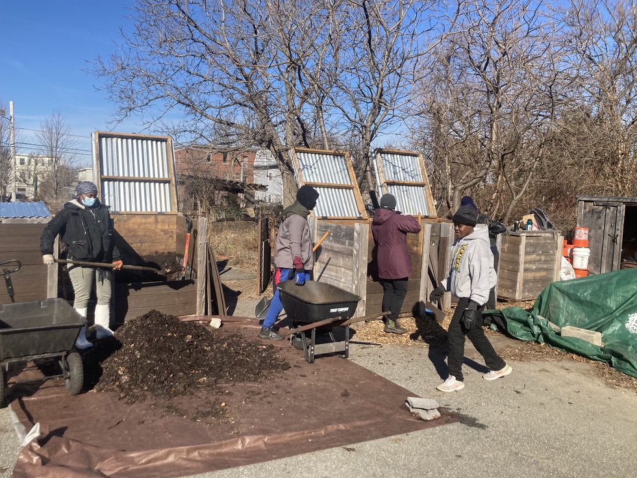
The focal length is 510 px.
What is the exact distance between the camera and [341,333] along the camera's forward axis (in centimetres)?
671

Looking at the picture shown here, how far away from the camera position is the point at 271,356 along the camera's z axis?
5.61 metres

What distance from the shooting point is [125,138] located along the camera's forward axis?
966cm

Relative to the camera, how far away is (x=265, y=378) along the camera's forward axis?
5.08 m

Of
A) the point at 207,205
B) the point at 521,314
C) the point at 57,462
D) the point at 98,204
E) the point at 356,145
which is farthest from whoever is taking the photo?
the point at 207,205

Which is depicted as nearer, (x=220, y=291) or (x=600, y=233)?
(x=220, y=291)

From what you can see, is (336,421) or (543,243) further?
(543,243)

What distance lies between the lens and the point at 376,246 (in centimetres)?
735

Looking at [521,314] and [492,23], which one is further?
[492,23]

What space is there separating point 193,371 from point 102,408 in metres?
0.92

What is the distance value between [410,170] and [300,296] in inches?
229

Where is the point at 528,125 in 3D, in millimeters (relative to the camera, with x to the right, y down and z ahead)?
(3714, -2007, 8999)

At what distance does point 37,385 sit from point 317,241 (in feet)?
14.3

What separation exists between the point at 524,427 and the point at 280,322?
13.1ft

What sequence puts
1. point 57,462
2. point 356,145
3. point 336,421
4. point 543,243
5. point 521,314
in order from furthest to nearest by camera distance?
point 356,145
point 543,243
point 521,314
point 336,421
point 57,462

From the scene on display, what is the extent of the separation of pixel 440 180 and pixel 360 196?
3.65m

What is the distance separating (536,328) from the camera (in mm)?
6652

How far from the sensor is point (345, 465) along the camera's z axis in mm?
3503

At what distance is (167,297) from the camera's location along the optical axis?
6.91 meters

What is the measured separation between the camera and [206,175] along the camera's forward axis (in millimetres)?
22121

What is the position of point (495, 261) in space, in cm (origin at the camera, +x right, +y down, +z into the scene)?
(304, 38, 873)

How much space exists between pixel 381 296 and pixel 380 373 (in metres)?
2.07

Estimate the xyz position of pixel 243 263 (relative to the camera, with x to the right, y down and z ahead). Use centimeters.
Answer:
(-203, 66, 1367)
